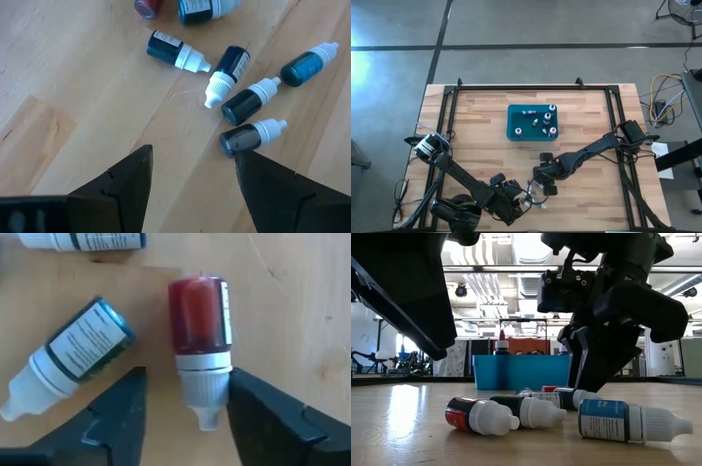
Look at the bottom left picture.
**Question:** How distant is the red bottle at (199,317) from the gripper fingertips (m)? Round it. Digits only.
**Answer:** 0.03

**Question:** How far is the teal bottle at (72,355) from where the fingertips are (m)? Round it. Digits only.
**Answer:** 0.04

